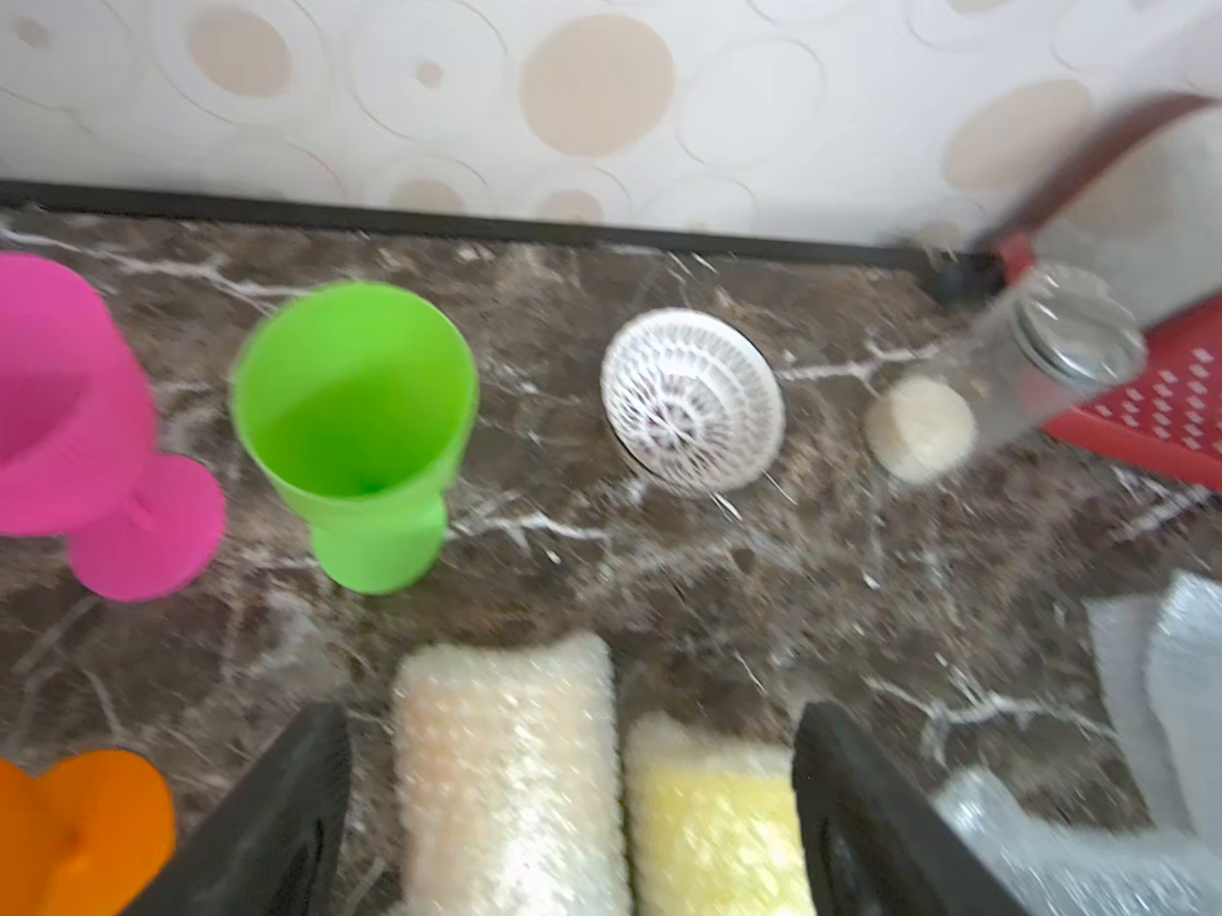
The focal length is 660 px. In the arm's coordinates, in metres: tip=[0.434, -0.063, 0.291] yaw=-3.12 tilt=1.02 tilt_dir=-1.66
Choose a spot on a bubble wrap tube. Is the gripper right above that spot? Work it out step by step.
Bubble wrap tube: pixel (505, 717)
Going straight down, the gripper lands at: (483, 770)
Offset right in the image: about 0.007 m
Offset up in the image: about 0.017 m
Image right, in the arm's axes = (cos(yaw), sin(yaw)) = (cos(-3.12), sin(-3.12)) = (-1.000, -0.022)
Image up, in the arm's axes = (-sin(yaw), cos(yaw)) = (0.022, -1.000)
Move = offset right * image right + offset up * image up = 0.007 * (-1.000, -0.022) + 0.017 * (0.022, -1.000) = (-0.007, -0.017) m
Goal = tip + move = (0.434, -0.063) + (-0.007, -0.017) = (0.427, -0.080) m
Length of the move = sqrt((-0.007)^2 + (-0.017)^2) = 0.018 m
Lined up (within 0.02 m)? 0.018 < 0.02, so yes
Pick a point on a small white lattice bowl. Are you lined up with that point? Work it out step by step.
Small white lattice bowl: pixel (687, 380)
Going straight down, the gripper lands at: (483, 770)
Offset right in the image: about 0.125 m
Offset up in the image: about 0.212 m
Image right, in the arm's axes = (cos(yaw), sin(yaw)) = (cos(-3.12), sin(-3.12)) = (-1.000, -0.022)
Image up, in the arm's axes = (-sin(yaw), cos(yaw)) = (0.022, -1.000)
Move = offset right * image right + offset up * image up = 0.125 * (-1.000, -0.022) + 0.212 * (0.022, -1.000) = (-0.120, -0.215) m
Goal = tip + move = (0.434, -0.063) + (-0.120, -0.215) = (0.314, -0.278) m
Length of the move = sqrt((-0.120)^2 + (-0.215)^2) = 0.246 m
Lined up (within 0.02 m)? 0.246 >= 0.02, so no
